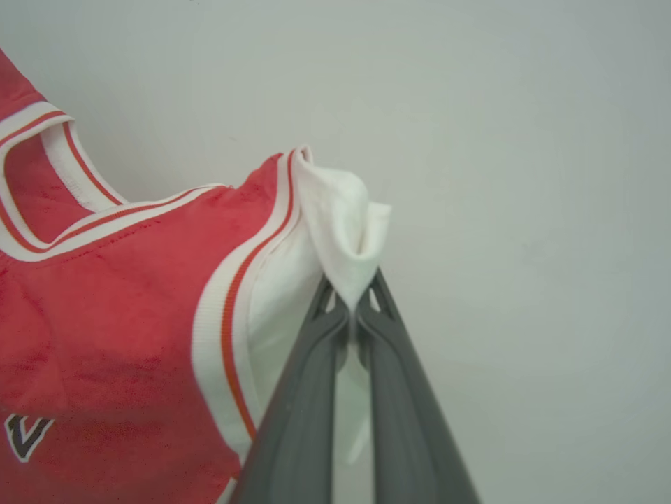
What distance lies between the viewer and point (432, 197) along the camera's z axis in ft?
0.737

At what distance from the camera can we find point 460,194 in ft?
0.730

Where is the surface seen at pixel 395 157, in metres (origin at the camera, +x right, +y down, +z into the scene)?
(0.040, -0.063, 0.225)

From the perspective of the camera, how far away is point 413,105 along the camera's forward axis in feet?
0.721

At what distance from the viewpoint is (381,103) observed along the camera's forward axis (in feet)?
0.724

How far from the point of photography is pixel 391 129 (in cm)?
22.2

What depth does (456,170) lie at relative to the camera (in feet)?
0.725

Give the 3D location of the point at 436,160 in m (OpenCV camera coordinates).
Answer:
(0.067, -0.061, 0.222)

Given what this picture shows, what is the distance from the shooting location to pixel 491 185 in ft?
0.720

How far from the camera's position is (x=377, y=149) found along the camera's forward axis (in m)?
0.224

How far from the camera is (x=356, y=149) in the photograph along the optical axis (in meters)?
0.225

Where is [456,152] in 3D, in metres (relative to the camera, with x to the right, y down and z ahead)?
(0.079, -0.066, 0.220)
